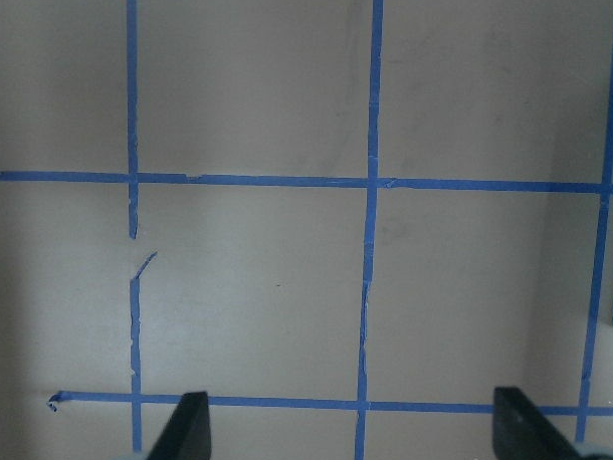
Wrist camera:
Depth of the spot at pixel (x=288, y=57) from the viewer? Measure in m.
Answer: 0.463 m
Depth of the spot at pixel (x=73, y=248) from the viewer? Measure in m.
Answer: 0.495 m
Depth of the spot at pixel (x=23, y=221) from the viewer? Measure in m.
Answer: 0.493 m
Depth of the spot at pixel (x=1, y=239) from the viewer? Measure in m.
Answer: 0.497 m
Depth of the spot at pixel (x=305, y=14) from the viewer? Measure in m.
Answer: 0.457 m
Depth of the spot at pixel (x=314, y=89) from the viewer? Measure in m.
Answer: 0.466 m
